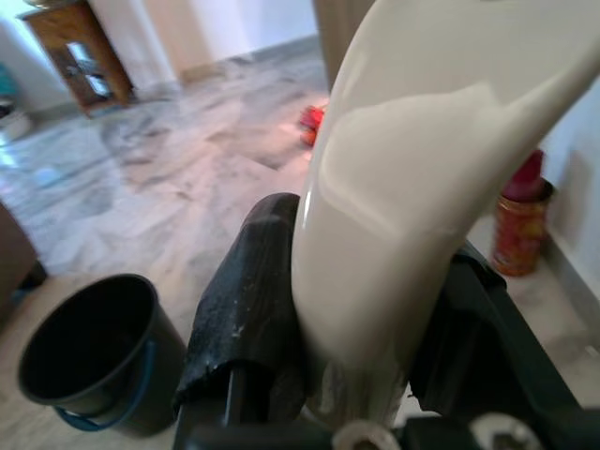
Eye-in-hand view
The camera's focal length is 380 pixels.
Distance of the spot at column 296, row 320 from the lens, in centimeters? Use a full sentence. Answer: In this image, the depth of the spot at column 296, row 320 is roughly 7.0 cm.
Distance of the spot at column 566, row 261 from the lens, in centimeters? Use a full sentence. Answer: In this image, the depth of the spot at column 566, row 261 is roughly 85.7 cm.
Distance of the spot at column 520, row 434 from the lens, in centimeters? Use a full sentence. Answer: In this image, the depth of the spot at column 520, row 434 is roughly 8.2 cm.
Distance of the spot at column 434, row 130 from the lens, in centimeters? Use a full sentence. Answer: In this image, the depth of the spot at column 434, row 130 is roughly 6.9 cm.
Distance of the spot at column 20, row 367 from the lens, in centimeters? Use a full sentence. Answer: In this image, the depth of the spot at column 20, row 367 is roughly 76.0 cm.
